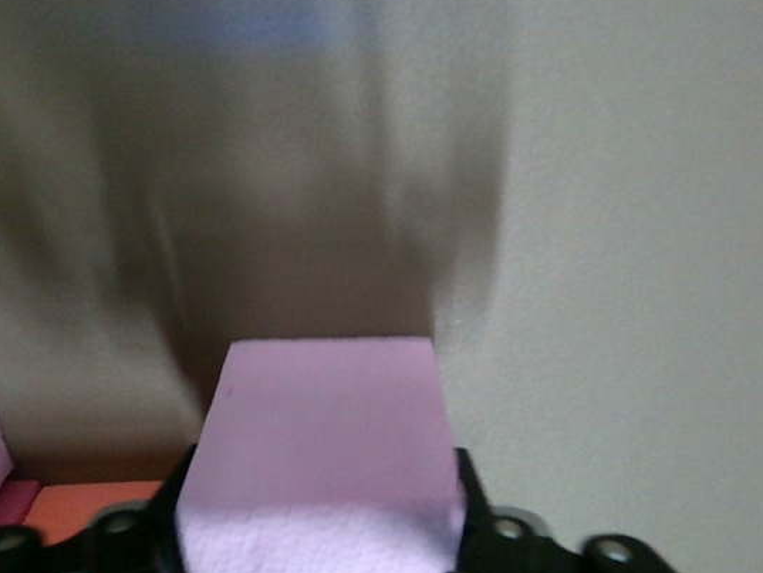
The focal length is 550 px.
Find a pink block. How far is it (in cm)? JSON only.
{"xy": [324, 481], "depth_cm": 11.8}
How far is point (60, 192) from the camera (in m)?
0.14
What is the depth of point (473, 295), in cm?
16.2
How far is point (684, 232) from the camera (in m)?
0.16
